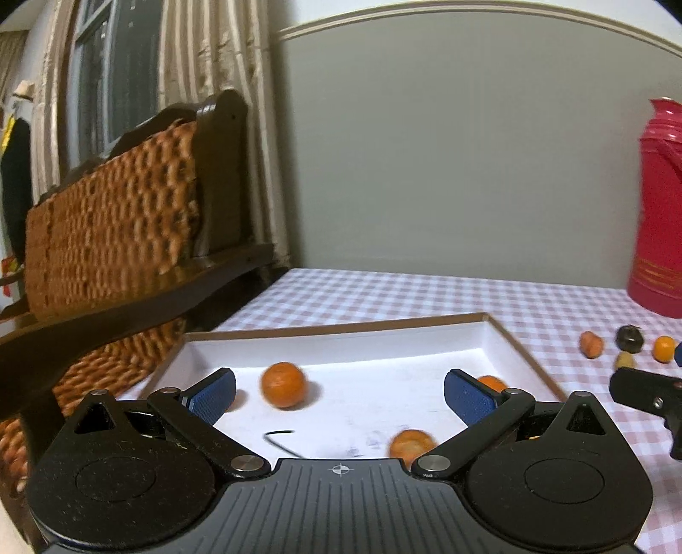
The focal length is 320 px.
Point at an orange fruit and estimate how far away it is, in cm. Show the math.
Position in the image: (282, 382)
Edges: (263, 395), (304, 374)
Size in the image = √((304 − 263)² + (395 − 374)²) = 46 px
Physical size ≈ 4.0 cm
Distance = focal length × physical size ÷ size in the image = 320 × 4.0 ÷ 46 = 27.8 cm
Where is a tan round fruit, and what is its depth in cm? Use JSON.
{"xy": [410, 443], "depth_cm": 19.0}
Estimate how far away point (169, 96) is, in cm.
59.4
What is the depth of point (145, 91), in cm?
85.6
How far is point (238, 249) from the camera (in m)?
0.562
